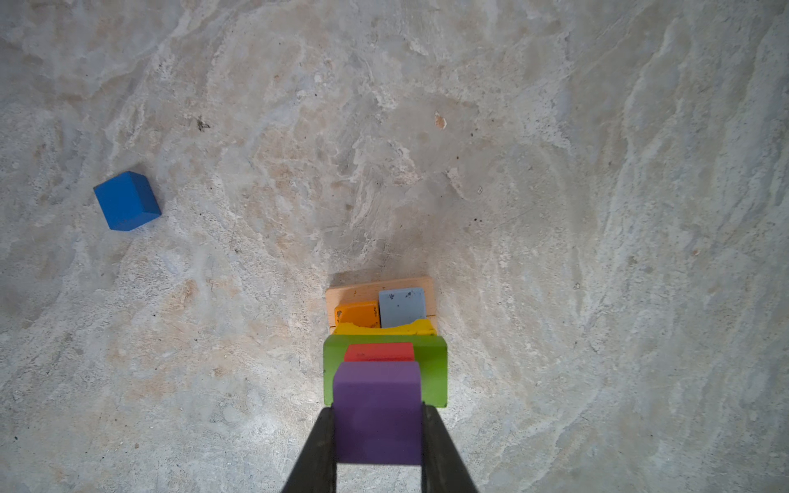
Looking through the camera, the purple cube at pixel (x=376, y=406) is about 8.8 centimeters away.
The breadth of the purple cube at pixel (x=376, y=406) is about 2.7 centimeters.
Seen from the camera, the dark-blue cube at pixel (x=124, y=194) lies at a depth of 19.5 centimeters.
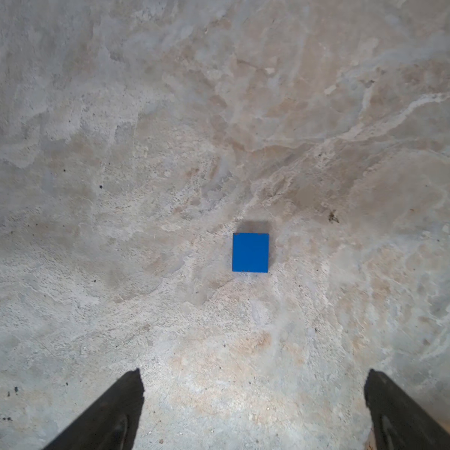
Looking through the camera, the dark-blue cube at pixel (x=251, y=244) is about 20.6 centimeters away.
The breadth of the dark-blue cube at pixel (x=251, y=244) is about 2.9 centimeters.
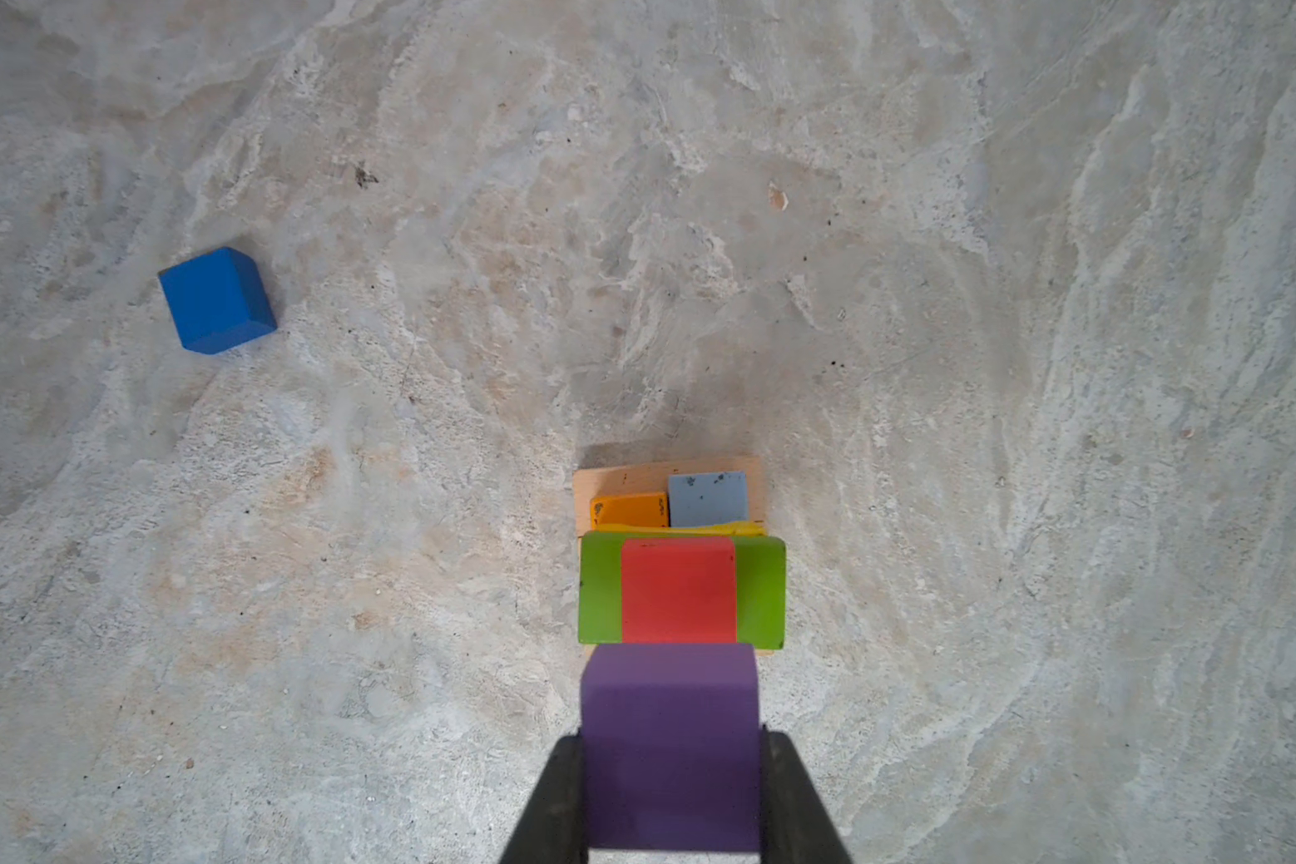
Looking through the camera, the purple cube at pixel (x=669, y=698) is about 9.3 centimeters away.
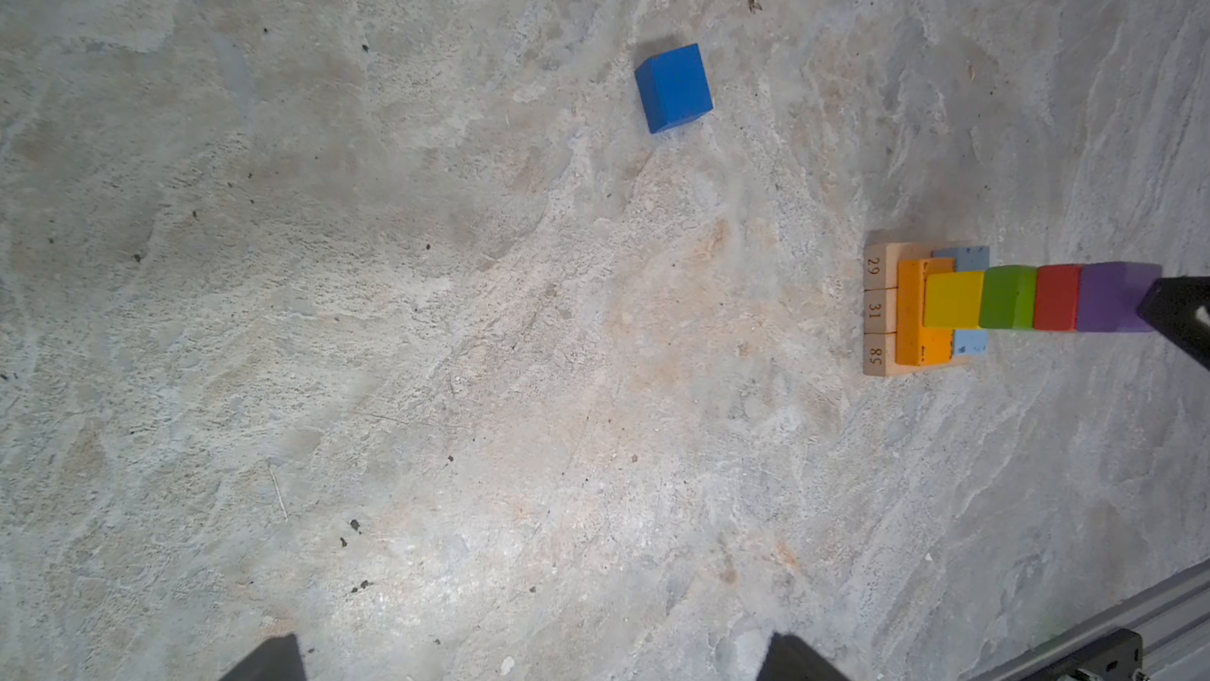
Looking through the camera, the dark-blue cube at pixel (x=672, y=74) is about 24.7 centimeters away.
